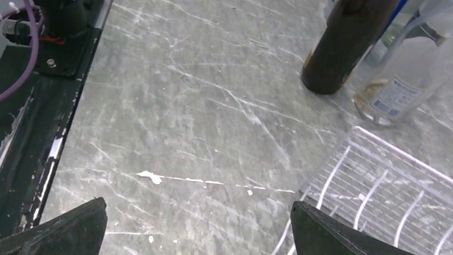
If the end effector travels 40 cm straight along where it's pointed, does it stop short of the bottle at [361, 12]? No.
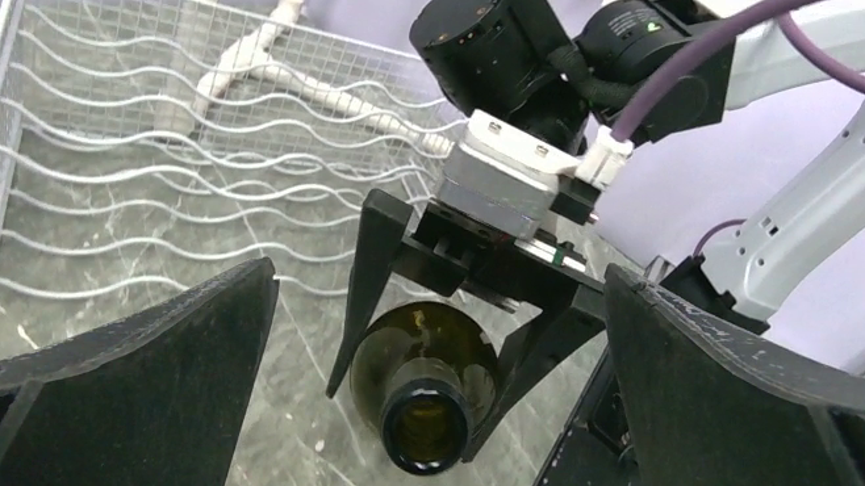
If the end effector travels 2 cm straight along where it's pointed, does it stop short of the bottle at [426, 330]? Yes.
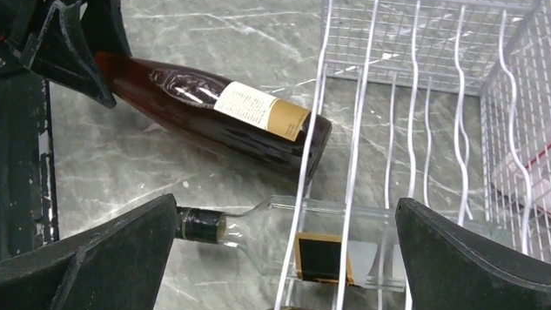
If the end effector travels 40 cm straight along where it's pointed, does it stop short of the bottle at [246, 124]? No.
